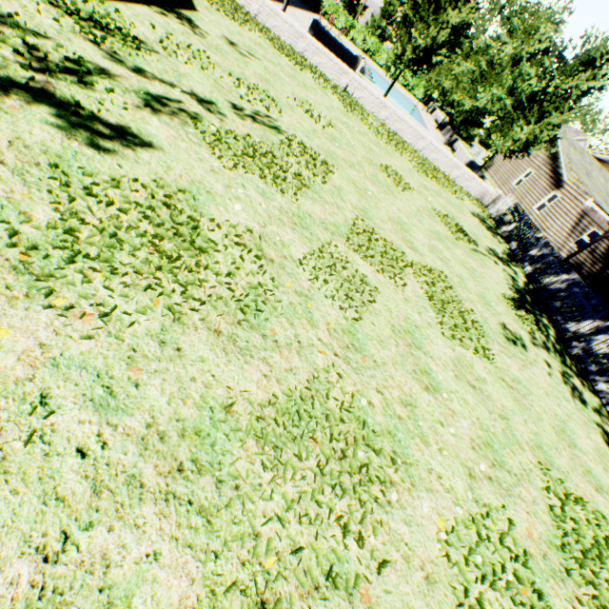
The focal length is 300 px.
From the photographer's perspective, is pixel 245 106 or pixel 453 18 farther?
pixel 453 18

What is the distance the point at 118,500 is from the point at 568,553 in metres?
5.43

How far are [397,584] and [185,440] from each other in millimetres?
2191

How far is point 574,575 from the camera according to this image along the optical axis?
3756 mm

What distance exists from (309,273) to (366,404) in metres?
2.03

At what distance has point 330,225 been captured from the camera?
5879mm

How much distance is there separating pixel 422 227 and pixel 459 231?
279 cm

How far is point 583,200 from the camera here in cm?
1906

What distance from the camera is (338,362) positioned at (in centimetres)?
380

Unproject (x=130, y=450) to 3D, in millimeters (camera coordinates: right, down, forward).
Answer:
(-1236, 1040, 2168)

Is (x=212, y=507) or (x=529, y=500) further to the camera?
(x=529, y=500)

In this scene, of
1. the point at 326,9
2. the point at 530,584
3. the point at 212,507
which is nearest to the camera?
the point at 212,507

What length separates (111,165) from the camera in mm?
3717

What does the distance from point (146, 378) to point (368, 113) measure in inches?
649

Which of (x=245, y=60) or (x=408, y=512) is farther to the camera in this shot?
(x=245, y=60)

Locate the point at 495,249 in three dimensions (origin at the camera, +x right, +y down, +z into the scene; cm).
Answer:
(772, -222, 1233)

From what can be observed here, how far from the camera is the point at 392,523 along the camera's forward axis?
2906 mm

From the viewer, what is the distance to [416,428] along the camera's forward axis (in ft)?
12.6

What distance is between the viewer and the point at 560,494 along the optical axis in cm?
455

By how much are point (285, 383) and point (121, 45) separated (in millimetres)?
6928

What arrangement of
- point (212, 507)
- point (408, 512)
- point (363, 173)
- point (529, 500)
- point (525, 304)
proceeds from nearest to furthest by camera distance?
point (212, 507)
point (408, 512)
point (529, 500)
point (363, 173)
point (525, 304)

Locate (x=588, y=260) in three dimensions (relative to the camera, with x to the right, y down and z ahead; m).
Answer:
(19.81, -3.09, 21.23)

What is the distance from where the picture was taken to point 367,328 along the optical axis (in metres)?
4.54
